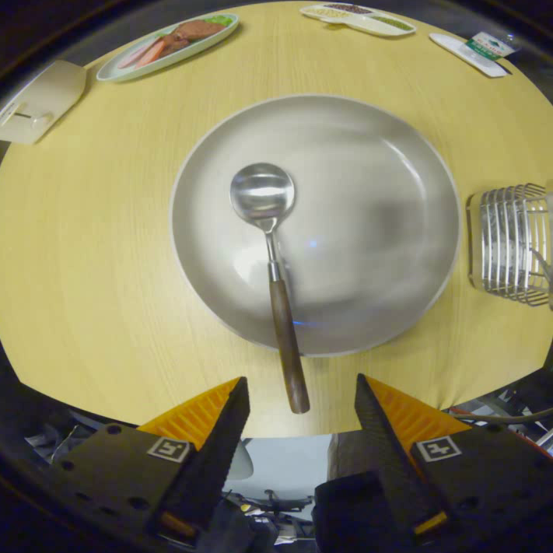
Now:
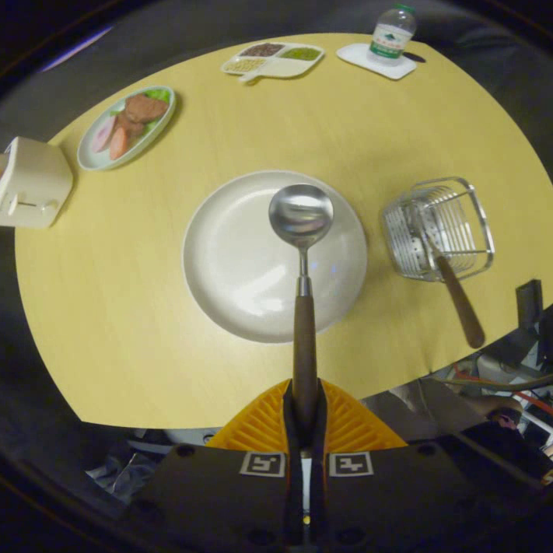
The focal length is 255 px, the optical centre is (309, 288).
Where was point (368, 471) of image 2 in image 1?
on the gripper
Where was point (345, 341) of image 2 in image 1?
[375, 356]
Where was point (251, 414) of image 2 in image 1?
on the gripper
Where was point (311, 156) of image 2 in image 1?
[391, 109]
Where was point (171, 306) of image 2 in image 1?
[139, 261]
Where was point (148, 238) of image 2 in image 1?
[138, 162]
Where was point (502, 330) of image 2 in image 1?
[529, 368]
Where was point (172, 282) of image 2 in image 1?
[149, 227]
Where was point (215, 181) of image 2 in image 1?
[255, 104]
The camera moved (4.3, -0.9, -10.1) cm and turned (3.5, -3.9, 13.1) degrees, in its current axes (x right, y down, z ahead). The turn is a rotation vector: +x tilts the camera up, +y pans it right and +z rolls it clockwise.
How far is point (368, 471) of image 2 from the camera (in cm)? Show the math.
Same point in image 1: it moves with the camera, so can't triangulate
Estimated depth ≈ 5.5 cm
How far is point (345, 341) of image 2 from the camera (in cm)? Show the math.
Same point in image 1: (375, 356)
Lens distortion: too large to triangulate
Estimated depth ≈ 30.5 cm
